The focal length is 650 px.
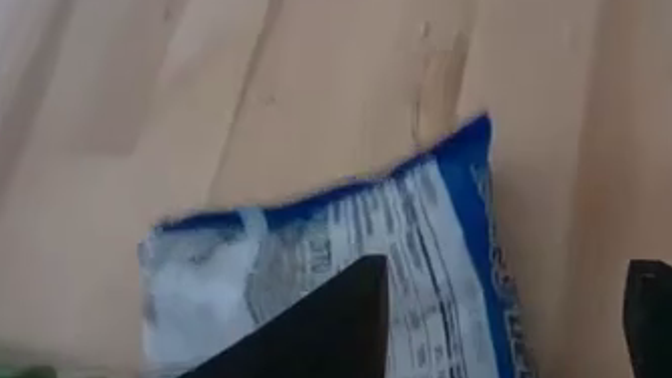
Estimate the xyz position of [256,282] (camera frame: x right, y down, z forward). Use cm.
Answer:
(-2.1, 2.6, 18.7)

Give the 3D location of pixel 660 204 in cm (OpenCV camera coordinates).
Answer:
(9.0, 0.4, 16.9)

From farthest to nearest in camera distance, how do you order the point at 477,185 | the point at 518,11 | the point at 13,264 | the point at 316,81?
the point at 13,264 → the point at 316,81 → the point at 518,11 → the point at 477,185

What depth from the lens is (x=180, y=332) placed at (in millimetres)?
193

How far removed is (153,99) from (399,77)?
4.64 inches

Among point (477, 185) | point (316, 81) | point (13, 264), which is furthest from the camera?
point (13, 264)

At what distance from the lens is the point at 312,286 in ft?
0.592

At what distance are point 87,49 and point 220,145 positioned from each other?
0.114 metres

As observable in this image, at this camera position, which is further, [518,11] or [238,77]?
[238,77]

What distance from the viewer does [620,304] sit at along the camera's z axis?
0.165 metres

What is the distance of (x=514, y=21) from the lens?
21.7 cm

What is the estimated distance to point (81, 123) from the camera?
31.5cm

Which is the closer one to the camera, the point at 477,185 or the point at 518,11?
the point at 477,185

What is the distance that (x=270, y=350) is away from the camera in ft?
0.240

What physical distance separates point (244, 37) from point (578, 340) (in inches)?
7.38

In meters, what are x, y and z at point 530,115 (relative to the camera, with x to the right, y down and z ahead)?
(0.062, -0.023, 0.201)

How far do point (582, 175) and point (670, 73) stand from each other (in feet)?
0.137

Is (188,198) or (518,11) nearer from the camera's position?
(518,11)

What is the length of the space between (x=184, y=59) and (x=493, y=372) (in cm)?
20.6

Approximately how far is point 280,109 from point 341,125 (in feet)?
0.099

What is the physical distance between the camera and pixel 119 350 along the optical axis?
9.81 inches

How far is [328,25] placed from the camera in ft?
0.859

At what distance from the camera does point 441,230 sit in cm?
16.9
